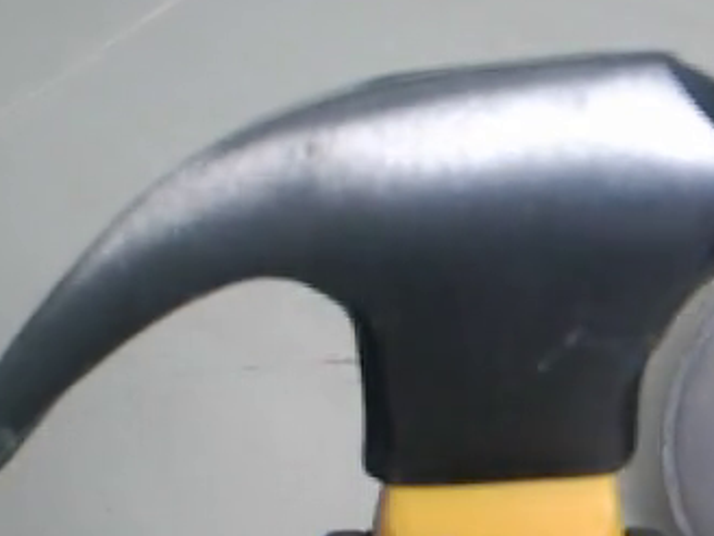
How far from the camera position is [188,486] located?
42.5 cm

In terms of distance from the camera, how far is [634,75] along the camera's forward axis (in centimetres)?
8.4

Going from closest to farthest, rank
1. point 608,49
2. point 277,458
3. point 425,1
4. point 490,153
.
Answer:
point 490,153 → point 277,458 → point 608,49 → point 425,1

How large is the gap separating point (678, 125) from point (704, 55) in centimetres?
46.0

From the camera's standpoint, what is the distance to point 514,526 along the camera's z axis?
0.10 meters

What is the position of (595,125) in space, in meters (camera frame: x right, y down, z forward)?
(0.019, -0.011, 0.084)

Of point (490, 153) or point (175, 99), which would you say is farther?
point (175, 99)

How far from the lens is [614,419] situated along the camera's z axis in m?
0.09

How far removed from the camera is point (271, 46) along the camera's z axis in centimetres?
65.1

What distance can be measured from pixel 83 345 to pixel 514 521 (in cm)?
4.0

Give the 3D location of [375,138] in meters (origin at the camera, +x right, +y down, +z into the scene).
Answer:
(0.002, -0.010, 0.085)

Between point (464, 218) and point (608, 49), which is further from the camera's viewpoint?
point (608, 49)

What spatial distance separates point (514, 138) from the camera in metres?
0.08

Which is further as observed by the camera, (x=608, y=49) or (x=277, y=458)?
(x=608, y=49)

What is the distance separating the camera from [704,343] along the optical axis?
0.37 meters

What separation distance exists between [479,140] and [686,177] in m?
0.02

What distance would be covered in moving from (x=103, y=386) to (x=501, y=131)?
0.42 metres

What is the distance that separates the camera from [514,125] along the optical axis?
84mm

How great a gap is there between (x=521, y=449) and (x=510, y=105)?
0.03m

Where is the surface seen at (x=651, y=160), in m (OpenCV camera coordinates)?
(0.024, -0.009, 0.084)

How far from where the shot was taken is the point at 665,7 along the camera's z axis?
1.798 feet

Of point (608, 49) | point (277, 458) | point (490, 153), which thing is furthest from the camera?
point (608, 49)

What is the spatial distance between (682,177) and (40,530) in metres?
0.40
